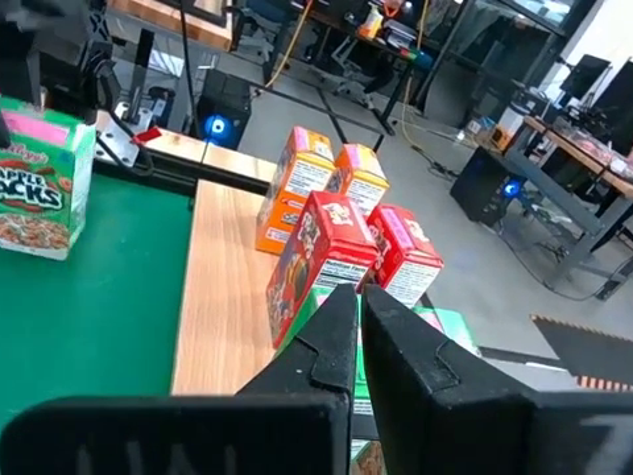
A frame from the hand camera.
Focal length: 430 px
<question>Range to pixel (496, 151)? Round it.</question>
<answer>I'd estimate 12 feet.</answer>
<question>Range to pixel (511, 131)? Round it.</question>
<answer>I'd estimate 13 feet.</answer>
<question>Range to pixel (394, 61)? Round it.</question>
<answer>I'd estimate 14 feet.</answer>
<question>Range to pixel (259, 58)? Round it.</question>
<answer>I'd estimate 13 feet.</answer>
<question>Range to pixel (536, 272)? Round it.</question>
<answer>I'd estimate 10 feet.</answer>
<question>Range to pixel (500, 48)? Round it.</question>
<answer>I'd estimate 14 feet.</answer>
